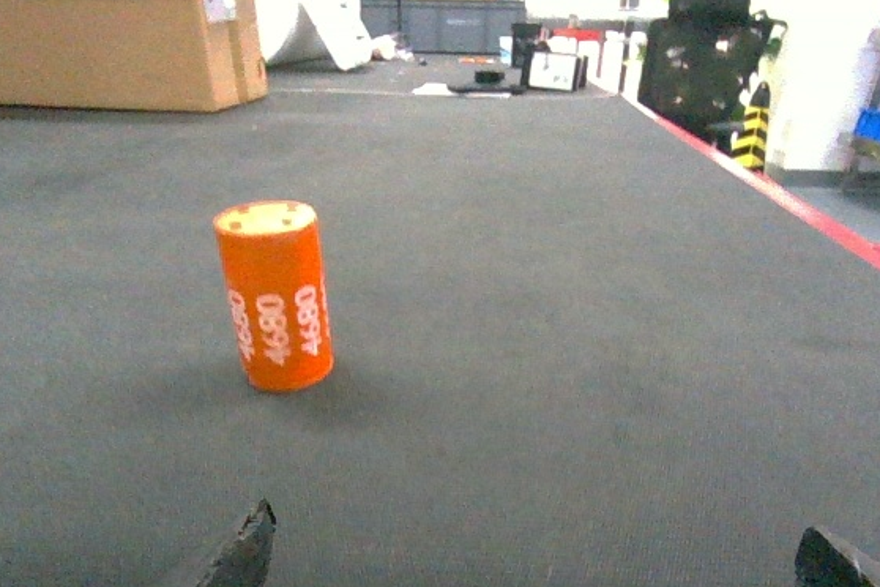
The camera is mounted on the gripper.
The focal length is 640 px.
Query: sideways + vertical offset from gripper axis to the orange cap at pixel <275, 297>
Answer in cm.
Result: Move the gripper 9.3 centimetres to the left and 3.9 centimetres down.
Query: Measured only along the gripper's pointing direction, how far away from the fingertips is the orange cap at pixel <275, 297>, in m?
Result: It's 0.195 metres.
